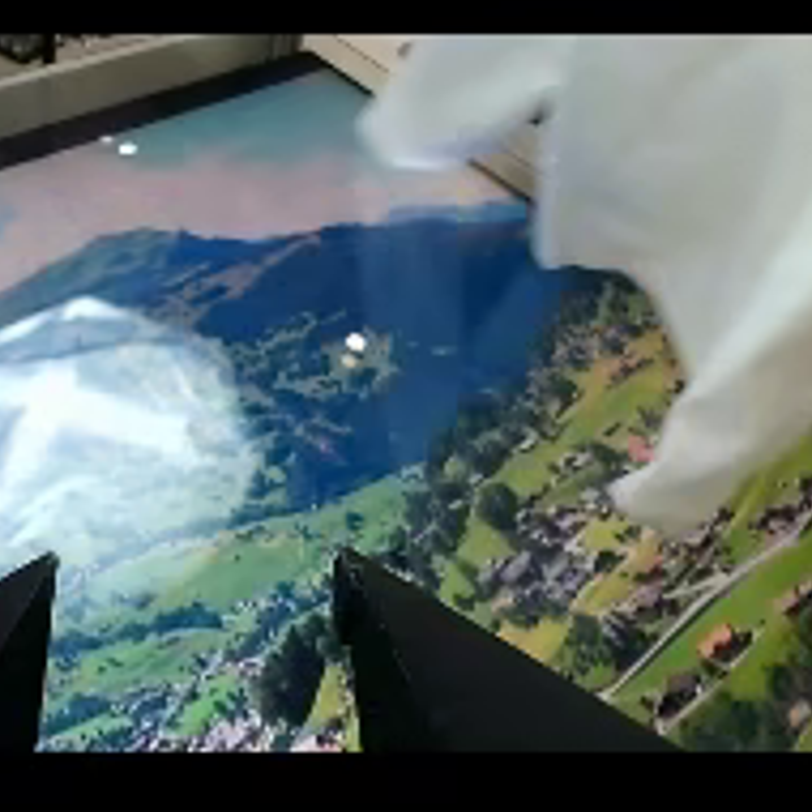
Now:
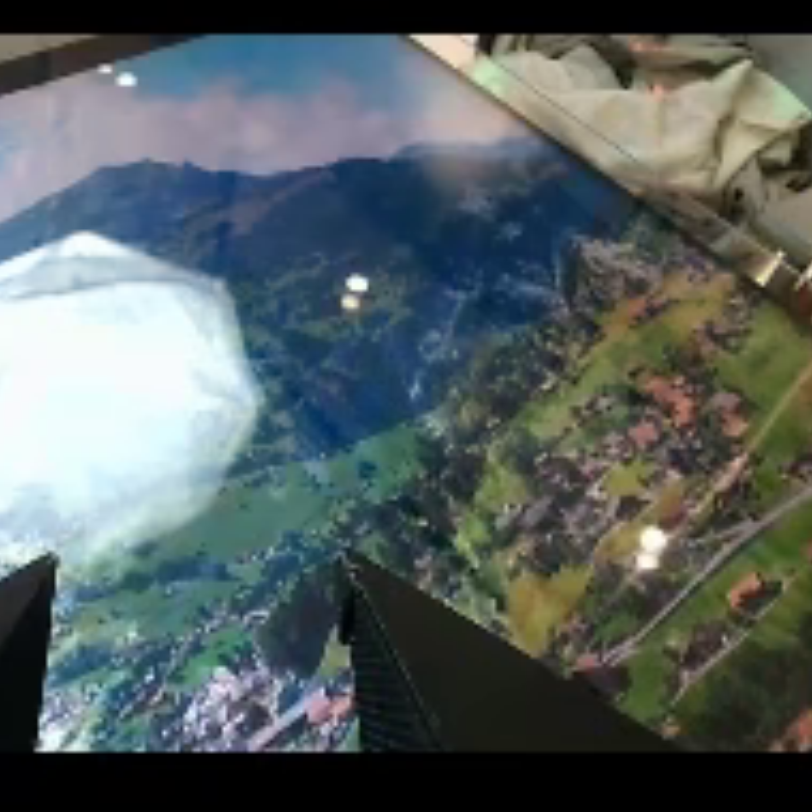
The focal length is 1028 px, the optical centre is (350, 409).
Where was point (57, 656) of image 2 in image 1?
[57, 703]
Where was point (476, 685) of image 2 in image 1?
on the gripper
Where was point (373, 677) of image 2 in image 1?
on the gripper
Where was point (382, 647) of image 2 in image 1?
on the gripper
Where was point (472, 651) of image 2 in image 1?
on the gripper
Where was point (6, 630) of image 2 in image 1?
on the gripper
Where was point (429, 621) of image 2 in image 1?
on the gripper
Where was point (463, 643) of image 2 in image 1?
on the gripper
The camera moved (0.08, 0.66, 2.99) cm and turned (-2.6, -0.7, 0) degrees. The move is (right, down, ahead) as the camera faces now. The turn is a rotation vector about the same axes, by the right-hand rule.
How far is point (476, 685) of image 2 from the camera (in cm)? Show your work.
Match in image 1: it moves with the camera, so can't triangulate
Depth by eye ~ 11.4 cm
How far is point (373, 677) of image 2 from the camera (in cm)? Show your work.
Match in image 1: it moves with the camera, so can't triangulate
Depth by eye ~ 14.3 cm
